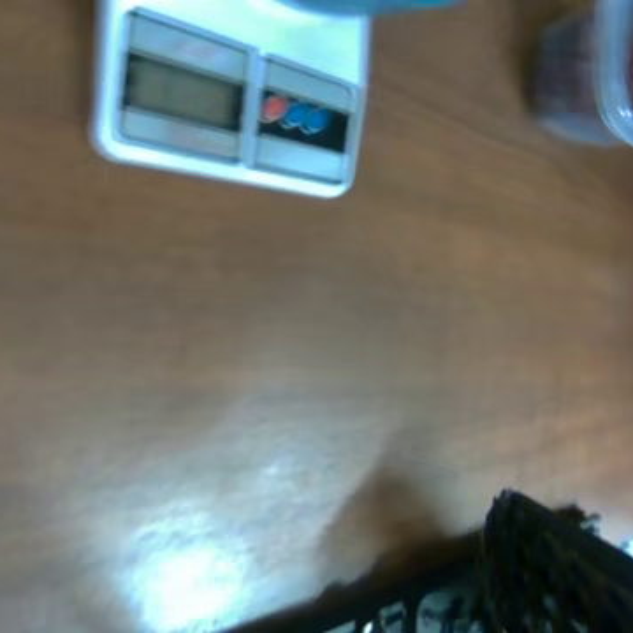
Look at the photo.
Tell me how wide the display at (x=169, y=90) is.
0.9 inches
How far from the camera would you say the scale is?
10.9 inches
